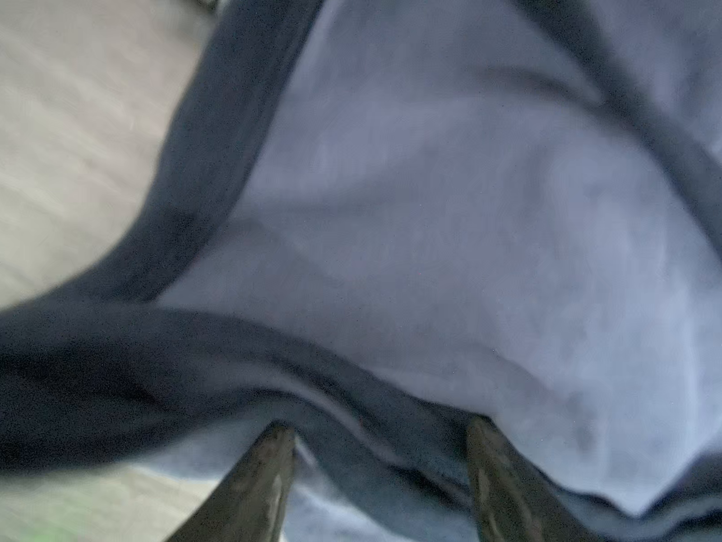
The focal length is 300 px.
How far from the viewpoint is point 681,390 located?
9.1 centimetres

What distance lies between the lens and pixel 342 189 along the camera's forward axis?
76 millimetres

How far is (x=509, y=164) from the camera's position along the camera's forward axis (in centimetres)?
7.5

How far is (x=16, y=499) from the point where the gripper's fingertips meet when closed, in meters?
0.113

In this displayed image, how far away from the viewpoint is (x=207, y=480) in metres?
0.099

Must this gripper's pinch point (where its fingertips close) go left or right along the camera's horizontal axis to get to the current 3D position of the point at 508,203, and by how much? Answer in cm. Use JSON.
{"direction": "right", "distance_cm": 3.5}

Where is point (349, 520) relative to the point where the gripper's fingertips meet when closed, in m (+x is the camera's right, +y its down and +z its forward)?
(-0.007, 0.030, 0.007)

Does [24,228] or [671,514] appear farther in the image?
[671,514]

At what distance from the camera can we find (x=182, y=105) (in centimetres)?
7.1

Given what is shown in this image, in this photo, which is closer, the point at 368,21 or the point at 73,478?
the point at 368,21

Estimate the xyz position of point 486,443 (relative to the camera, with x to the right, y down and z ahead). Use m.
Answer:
(0.033, 0.043, 0.080)

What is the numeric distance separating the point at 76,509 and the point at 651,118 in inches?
7.68

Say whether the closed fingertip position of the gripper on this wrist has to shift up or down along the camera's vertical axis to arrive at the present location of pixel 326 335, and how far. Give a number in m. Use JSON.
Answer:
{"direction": "up", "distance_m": 0.031}

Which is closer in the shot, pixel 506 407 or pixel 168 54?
pixel 168 54

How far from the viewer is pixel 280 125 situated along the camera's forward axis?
7.2 centimetres

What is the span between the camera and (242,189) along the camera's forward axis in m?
0.076

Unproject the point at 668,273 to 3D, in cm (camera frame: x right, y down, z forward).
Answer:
(8.5, 0.1, 8.1)

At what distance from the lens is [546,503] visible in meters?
0.062

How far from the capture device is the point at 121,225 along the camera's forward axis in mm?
79

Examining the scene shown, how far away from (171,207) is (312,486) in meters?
0.088

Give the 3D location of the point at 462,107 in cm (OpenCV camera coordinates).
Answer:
(2.5, -3.7, 7.1)

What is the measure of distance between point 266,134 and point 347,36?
28 millimetres

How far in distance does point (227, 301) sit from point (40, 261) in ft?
0.160

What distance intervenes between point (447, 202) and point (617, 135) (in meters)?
0.043

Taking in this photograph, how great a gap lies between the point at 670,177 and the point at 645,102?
20 millimetres
